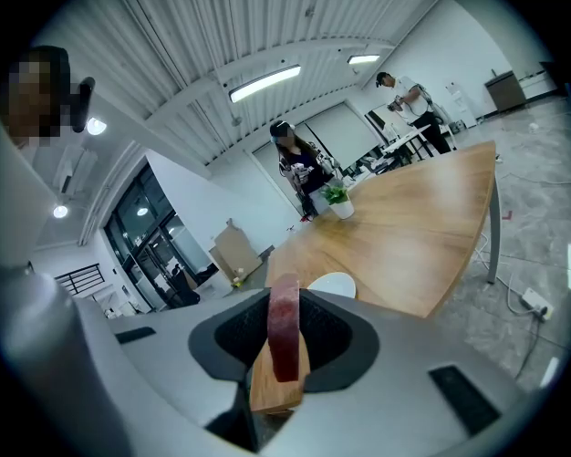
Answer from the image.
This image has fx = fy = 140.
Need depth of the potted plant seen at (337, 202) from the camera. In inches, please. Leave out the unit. 23.2
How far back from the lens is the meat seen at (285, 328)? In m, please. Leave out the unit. 0.082
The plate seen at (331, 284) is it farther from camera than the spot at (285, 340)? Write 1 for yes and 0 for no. 1
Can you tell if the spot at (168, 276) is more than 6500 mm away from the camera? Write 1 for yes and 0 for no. 0
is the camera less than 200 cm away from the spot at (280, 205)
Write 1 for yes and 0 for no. 0
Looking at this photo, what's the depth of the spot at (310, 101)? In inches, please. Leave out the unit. 109.9
